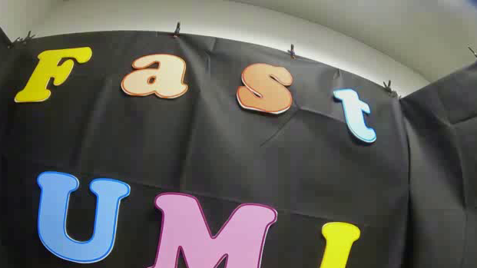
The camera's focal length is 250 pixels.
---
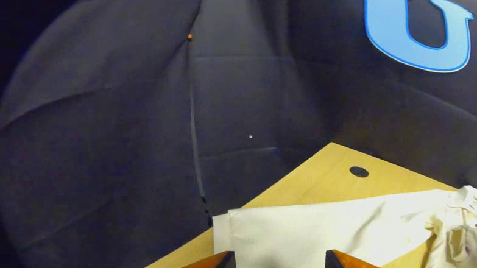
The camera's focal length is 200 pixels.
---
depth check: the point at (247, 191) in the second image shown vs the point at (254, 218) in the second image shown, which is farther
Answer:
That's the point at (247, 191) in the second image shown.
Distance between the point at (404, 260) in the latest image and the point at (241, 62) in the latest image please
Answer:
Around 0.708 m.
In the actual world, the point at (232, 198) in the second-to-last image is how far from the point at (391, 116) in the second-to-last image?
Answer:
Roughly 0.920 m in a straight line.
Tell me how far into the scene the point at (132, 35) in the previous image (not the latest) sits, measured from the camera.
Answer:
It's roughly 0.988 m from the lens.
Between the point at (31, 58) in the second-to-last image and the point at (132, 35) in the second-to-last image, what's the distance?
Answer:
About 0.498 m, straight-line.
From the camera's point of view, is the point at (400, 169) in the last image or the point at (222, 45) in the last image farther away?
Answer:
The point at (222, 45) in the last image is deeper.
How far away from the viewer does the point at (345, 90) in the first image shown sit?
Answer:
Around 1.063 m.
